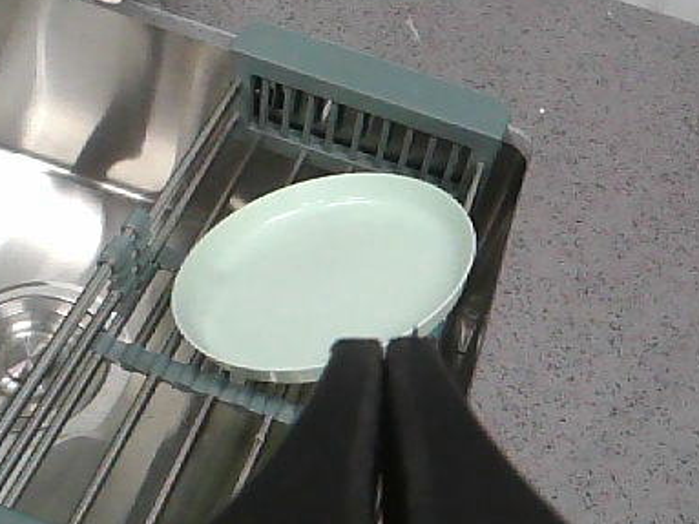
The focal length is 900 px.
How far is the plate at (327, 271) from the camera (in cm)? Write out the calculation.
Real size ≈ 18.0 cm
Opposite edges: (181, 331), (467, 215)
Size in pixels = √((467 − 181)² + (331 − 215)²) = 309 px
Distance from the camera = focal length × real size ÷ size in pixels = 900 × 18.0 ÷ 309 = 52.4 cm
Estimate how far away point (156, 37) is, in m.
0.62
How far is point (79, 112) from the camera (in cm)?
69.7
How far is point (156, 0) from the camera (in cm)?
62.7
